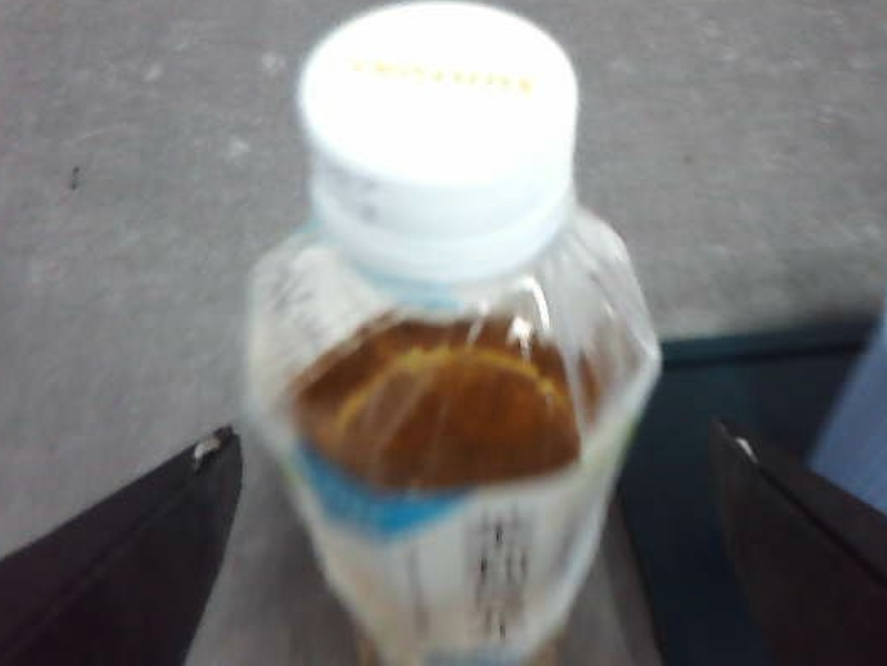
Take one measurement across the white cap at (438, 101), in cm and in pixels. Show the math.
True size ≈ 3.8 cm
Endpoints: (438, 0), (438, 286)
Size in the image = 286 - 0 = 286 px
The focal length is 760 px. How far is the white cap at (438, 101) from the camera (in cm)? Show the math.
Depth = focal length * true size / size in the image = 760 * 3.8 / 286 = 10.1 cm
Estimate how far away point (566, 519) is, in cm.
13.2
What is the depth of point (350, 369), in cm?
10.6
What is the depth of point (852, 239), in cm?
35.7
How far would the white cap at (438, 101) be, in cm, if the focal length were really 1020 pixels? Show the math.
Depth = focal length * true size / size in the image = 1020 * 3.8 / 286 = 13.6 cm
